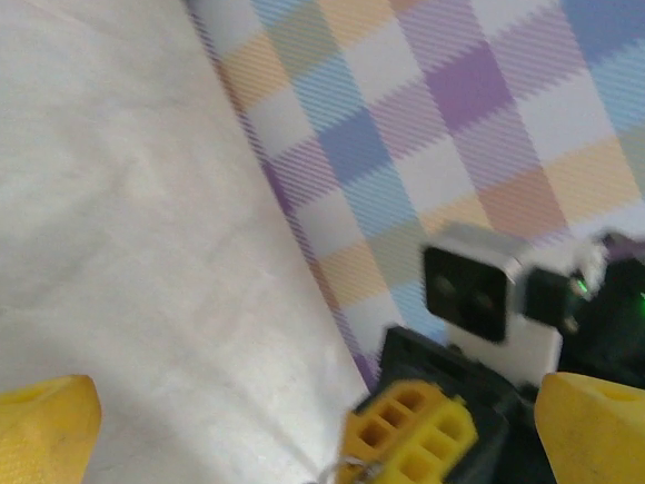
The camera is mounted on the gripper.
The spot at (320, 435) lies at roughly 51.4 centimeters from the camera.
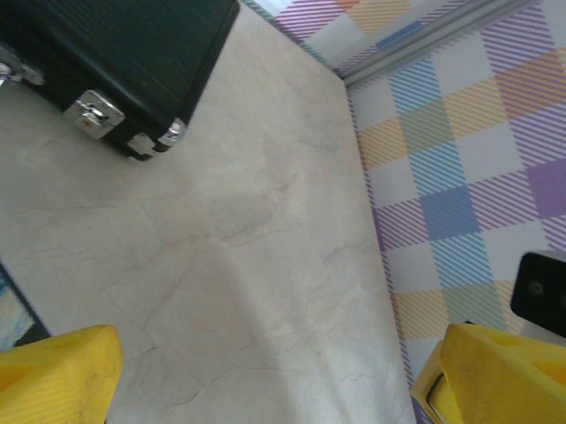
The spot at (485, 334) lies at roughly 8.1 centimeters from the camera.
